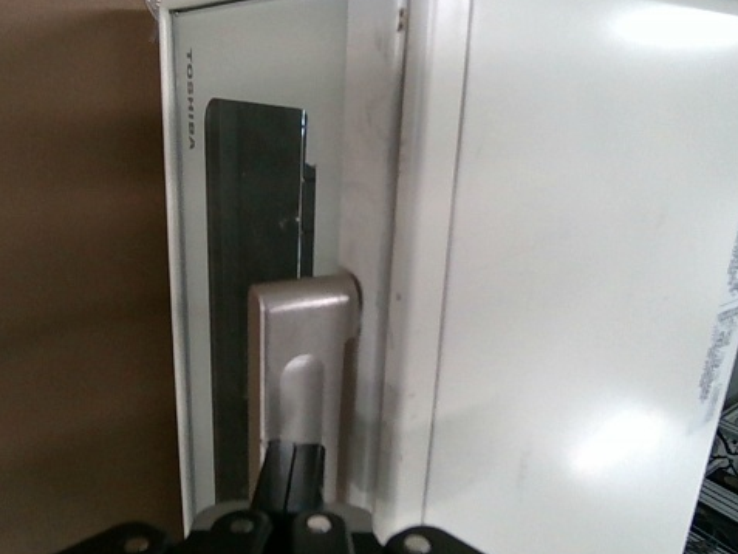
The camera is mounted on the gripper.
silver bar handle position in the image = (302, 339)
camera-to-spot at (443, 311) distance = 0.150 metres
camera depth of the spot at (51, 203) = 0.276 metres
